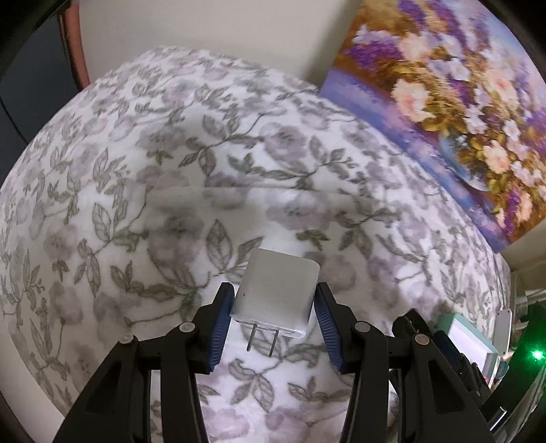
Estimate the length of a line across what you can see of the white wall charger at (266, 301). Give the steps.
Physical size ≈ 4.2 cm
Edge pixels: (236, 295), (310, 312)
Apparent size = √((310 - 236)² + (312 - 295)²) = 76 px
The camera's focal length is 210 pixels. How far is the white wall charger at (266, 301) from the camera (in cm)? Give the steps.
Depth = focal length × physical size / apparent size = 210 × 4.2 / 76 = 11.6 cm
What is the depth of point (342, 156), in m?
0.27
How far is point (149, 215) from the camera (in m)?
0.19
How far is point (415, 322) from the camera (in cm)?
14.6
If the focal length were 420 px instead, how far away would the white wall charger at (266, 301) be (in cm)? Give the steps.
Depth = focal length × physical size / apparent size = 420 × 4.2 / 76 = 23.2 cm
